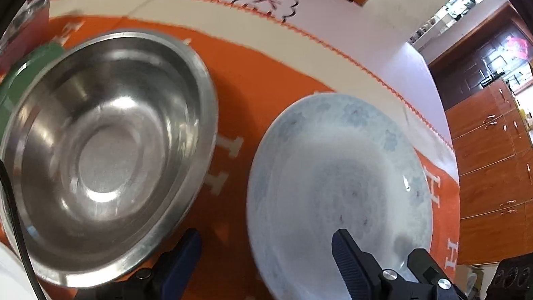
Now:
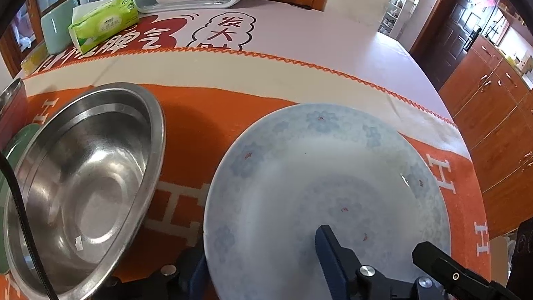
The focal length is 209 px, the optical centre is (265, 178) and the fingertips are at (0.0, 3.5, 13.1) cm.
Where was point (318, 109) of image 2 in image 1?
[356, 103]
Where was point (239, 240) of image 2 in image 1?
[268, 195]
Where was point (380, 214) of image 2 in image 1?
[380, 207]
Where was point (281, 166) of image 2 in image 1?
[315, 141]
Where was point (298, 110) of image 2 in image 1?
[341, 98]
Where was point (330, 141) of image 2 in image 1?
[356, 134]
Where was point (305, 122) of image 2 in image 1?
[342, 110]
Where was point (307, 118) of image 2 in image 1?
[345, 108]
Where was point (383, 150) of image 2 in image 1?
[395, 155]
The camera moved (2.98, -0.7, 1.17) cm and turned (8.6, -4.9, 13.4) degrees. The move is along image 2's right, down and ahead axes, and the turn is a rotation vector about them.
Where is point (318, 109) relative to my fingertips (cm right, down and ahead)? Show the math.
In image 1: (356, 103)
Lens distortion: too large to triangulate
Estimated depth ≈ 14.3 cm
Right of the camera ≈ 3.9 cm
Down from the camera ≈ -5.0 cm
Offset = (right, down, depth) − fingertips = (3.9, -5.0, 14.3) − (0.0, 3.5, 13.1) = (3.9, -8.5, 1.2) cm
Would closing now pinch that exact spot? no
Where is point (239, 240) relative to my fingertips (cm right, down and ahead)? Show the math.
In image 1: (268, 195)
Lens distortion: small
Without the rotation = (268, 195) rotated by (-8.6, 4.9, -13.4) degrees = (294, 224)
Parallax in x = 294 − 239 = 55 px
Pixels from centre = 294 − 265 = 29 px
Depth = (focal length × move right − pixels from centre × move ahead) / parallax = (209 × 2.98 − 29 × 1.17) / 55 = (622.82 − 33.93) / 55 = 588.89 / 55 = 10.7 cm
Right of the camera = (x − centre x) × depth / focal length = (239 − 265) × 10.7 / 209 = -1.3 cm
Down from the camera = (y − centre y) × depth / focal length = (240 − 178) × 10.7 / 209 = 3.2 cm
Offset = (right, down, depth) − fingertips = (-1.3, 3.2, 10.7) − (0.0, 3.5, 13.1) = (-1.3, -0.3, -2.4) cm
Would closing now pinch that exact spot? yes
